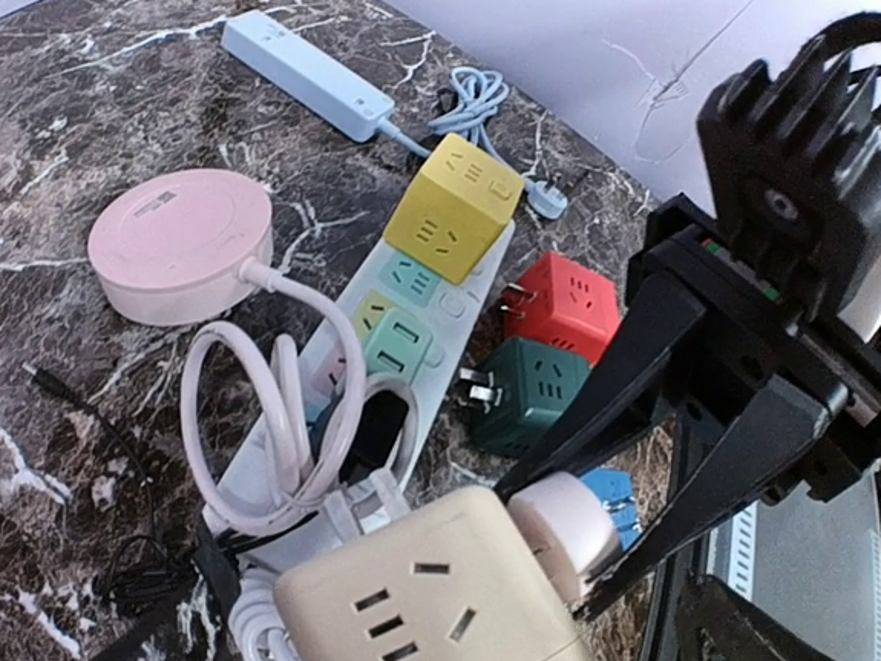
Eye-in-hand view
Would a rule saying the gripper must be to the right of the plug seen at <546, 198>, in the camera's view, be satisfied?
No.
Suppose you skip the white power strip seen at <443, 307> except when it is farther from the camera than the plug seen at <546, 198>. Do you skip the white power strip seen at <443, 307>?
Yes.
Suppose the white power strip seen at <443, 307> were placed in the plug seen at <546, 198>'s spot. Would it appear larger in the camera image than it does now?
No.
